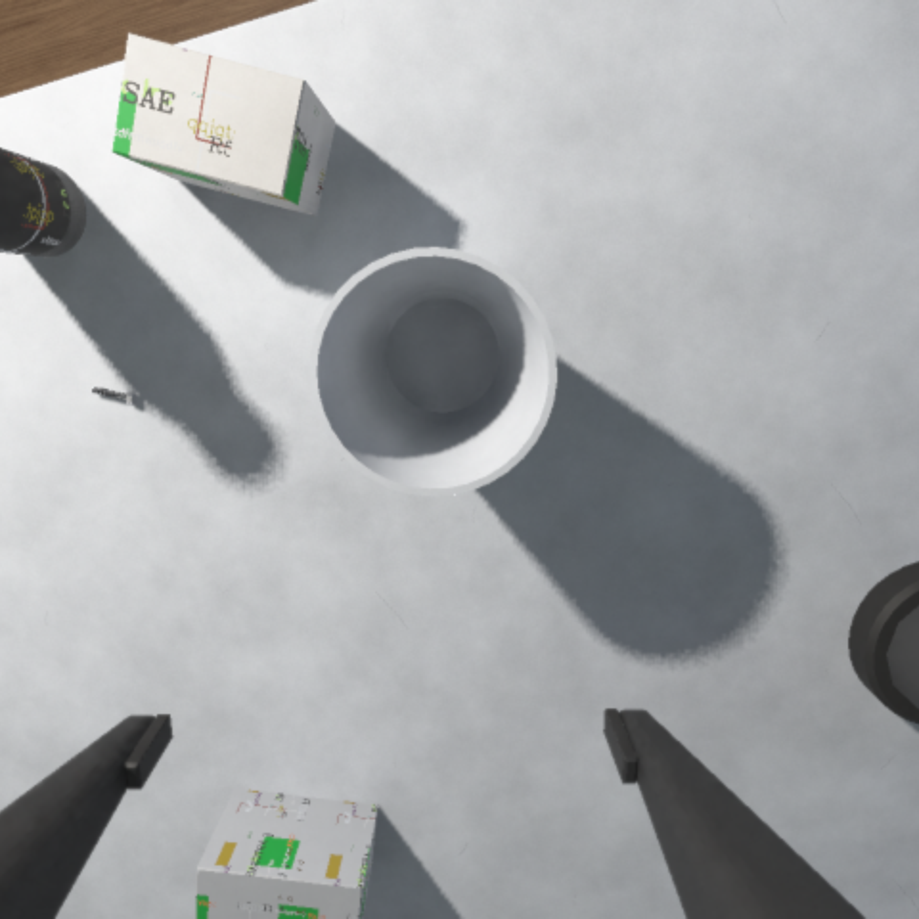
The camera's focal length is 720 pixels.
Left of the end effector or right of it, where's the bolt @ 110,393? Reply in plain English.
In the photo, the bolt @ 110,393 is found to the left of the gripper.
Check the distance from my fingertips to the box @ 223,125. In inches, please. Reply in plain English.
The Euclidean distance from the gripper fingertips to the box @ 223,125 is 10.0 inches.
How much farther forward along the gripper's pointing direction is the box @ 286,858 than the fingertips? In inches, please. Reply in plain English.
Along the gripper's pointing direction, the box @ 286,858 lies ahead of the fingertips by 8.2 inches.
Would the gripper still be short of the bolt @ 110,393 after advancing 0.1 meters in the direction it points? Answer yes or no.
yes
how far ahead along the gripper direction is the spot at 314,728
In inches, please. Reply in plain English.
The forward offset of the spot at 314,728 from the gripper's fingertips along the gripper's pointing direction is 10.2 inches.
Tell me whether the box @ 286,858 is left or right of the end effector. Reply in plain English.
The lateral correction needed for the box @ 286,858 is to the left.
